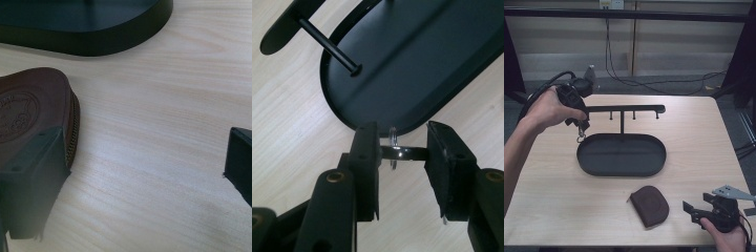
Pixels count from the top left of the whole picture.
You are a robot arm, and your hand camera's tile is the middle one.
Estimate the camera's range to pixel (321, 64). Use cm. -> roughly 28.2 centimetres
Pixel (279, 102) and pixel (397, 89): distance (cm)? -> roughly 15.6 centimetres
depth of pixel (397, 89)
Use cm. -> roughly 29.9 centimetres
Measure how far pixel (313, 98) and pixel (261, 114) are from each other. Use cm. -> roughly 7.2 centimetres
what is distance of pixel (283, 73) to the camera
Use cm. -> roughly 29.7 centimetres
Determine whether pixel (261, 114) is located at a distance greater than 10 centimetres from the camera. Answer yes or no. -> yes
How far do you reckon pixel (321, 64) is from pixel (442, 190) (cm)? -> roughly 24.1 centimetres
